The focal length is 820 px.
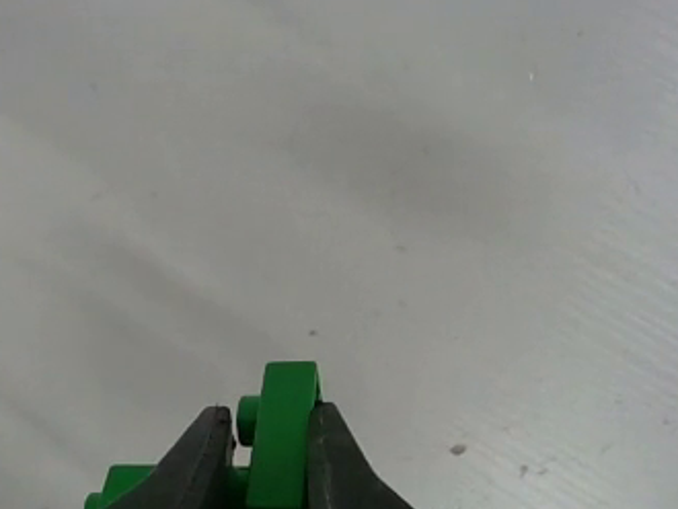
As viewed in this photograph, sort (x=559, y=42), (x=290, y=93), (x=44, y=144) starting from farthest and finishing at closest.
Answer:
(x=44, y=144), (x=290, y=93), (x=559, y=42)

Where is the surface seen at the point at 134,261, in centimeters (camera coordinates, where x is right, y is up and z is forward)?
(-8.6, -0.3, 33.8)

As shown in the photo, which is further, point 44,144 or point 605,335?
point 44,144

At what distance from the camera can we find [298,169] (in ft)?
1.016

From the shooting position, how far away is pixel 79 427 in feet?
1.180

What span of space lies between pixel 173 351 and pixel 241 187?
0.251 ft

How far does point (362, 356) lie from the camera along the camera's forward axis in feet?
1.018

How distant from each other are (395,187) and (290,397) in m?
0.167

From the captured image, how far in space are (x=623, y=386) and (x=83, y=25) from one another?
0.821 feet

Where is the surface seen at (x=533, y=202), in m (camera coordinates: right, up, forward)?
(0.066, 0.018, 0.283)

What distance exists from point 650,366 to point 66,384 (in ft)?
0.799

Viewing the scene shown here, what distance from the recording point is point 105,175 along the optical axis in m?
0.338

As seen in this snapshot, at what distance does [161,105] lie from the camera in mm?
325

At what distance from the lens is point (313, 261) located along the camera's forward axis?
0.312 meters

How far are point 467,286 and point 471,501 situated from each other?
0.083 meters

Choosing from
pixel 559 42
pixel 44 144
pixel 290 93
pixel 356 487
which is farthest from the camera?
pixel 44 144

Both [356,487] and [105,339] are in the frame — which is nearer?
[356,487]

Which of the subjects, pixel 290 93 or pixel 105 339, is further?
pixel 105 339

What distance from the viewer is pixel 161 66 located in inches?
12.72

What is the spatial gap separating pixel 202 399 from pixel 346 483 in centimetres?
24.5

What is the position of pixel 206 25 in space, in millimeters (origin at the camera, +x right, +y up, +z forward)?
(-51, 87, 315)

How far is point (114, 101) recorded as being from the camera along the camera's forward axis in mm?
332

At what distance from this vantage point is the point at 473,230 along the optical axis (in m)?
0.291
